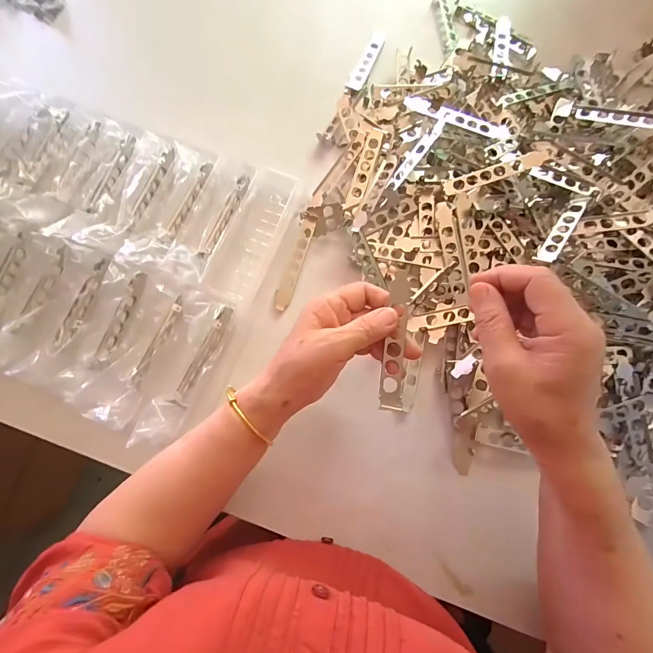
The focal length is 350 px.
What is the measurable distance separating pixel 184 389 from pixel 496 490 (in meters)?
0.35

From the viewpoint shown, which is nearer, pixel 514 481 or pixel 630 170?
pixel 514 481

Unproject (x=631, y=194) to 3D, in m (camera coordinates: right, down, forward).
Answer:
(0.353, -0.152, 0.401)

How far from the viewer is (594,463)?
0.23 meters

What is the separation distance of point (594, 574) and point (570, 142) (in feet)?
1.51

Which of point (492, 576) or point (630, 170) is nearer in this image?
point (492, 576)

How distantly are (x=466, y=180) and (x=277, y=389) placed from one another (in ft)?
1.06

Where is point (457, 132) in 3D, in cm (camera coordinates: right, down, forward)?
(16.0, -23.8, 42.4)

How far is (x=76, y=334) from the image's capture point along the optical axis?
0.39m

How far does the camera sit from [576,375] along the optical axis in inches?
8.64

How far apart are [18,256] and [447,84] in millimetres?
582

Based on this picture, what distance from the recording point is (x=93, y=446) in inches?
15.78

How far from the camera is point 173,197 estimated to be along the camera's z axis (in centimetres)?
41.6

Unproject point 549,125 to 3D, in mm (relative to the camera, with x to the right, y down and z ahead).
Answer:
(278, -251, 432)

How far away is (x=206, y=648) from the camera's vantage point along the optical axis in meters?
0.19

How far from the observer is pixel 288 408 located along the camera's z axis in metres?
0.29

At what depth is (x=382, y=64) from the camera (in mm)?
479

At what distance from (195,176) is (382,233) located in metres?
0.24

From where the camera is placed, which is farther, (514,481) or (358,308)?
(514,481)

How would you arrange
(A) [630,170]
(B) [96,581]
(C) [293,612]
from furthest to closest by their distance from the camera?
1. (A) [630,170]
2. (B) [96,581]
3. (C) [293,612]

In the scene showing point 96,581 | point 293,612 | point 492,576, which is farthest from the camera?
point 492,576

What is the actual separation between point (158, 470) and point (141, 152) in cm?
37.0

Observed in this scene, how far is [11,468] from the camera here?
2.645ft
